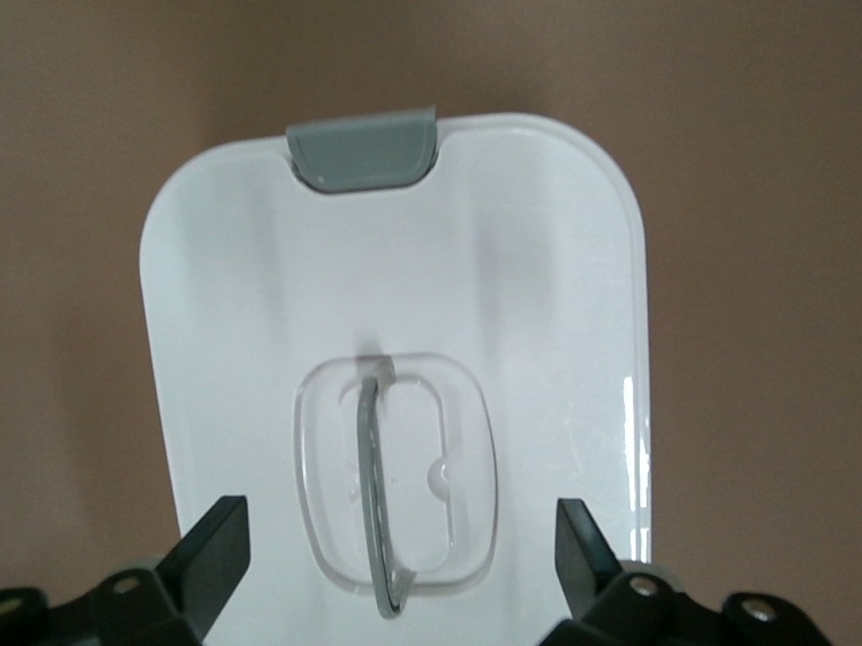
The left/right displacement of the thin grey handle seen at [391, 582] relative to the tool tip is 10 mm to the left.
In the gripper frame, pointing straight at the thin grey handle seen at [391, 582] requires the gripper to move down.
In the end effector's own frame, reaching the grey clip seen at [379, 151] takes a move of 13 mm to the left, 131 mm up and 66 mm forward.
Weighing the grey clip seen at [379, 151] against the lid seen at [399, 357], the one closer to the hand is the lid.
